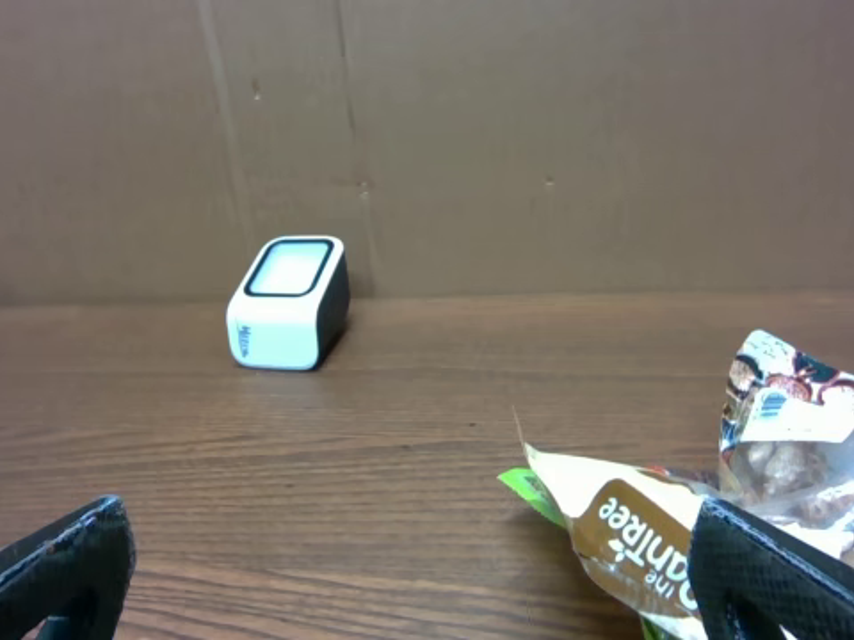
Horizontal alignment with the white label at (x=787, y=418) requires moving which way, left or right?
right
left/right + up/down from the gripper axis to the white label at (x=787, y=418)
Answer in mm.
right by 176 mm, down by 83 mm
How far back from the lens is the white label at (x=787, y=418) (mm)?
around 267 mm
